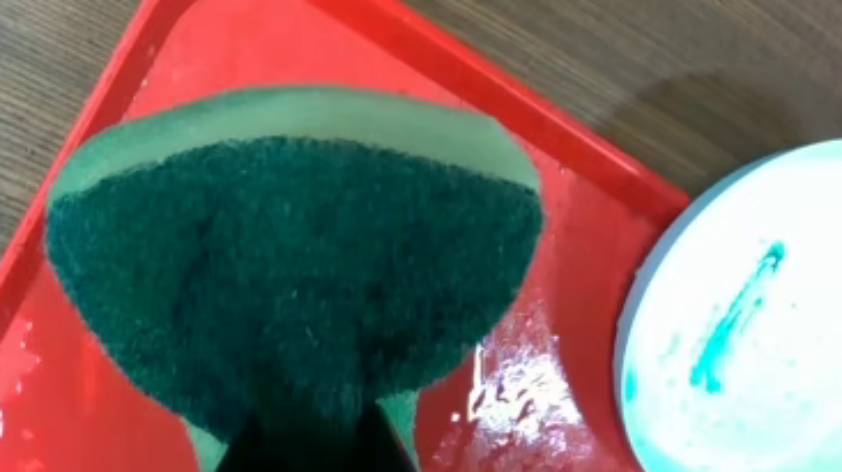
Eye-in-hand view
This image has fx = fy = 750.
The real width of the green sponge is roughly 5.4 cm.
